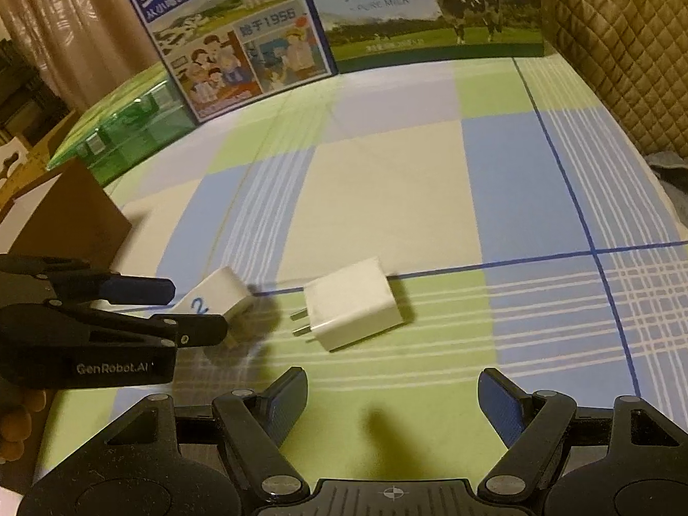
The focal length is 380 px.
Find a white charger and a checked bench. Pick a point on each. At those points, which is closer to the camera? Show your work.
White charger: at (353, 305), depth ~ 21.8 cm
Checked bench: at (394, 196), depth ~ 29.8 cm
Comparison: 21.8 < 29.8
Closer to the camera: white charger
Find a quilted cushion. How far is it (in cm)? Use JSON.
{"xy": [639, 32], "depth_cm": 40.2}
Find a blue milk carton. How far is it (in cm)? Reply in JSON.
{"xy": [224, 26], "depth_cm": 37.8}
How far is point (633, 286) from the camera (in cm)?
20.8
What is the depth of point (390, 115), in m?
0.371
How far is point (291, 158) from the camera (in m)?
0.366
